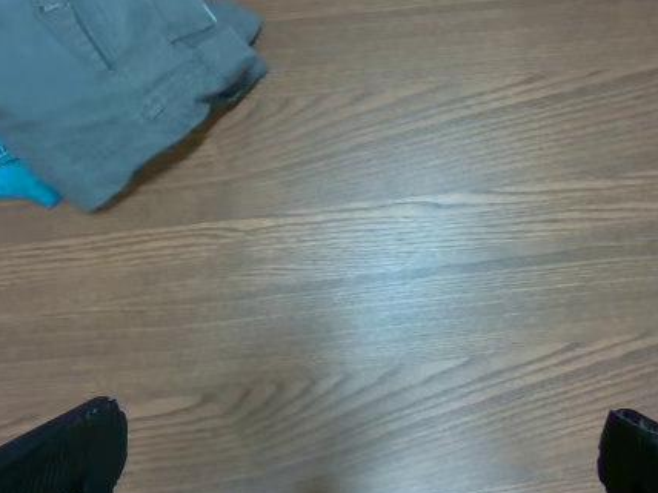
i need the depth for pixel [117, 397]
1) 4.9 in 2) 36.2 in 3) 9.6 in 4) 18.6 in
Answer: 4)
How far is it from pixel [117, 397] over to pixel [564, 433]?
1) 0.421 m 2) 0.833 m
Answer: 1)
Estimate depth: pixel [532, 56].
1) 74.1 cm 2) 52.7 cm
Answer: 2)
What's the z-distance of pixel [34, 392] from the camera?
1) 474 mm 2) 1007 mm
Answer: 1)
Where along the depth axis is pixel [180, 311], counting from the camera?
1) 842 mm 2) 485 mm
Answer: 2)
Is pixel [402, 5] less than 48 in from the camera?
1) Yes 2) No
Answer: 1)
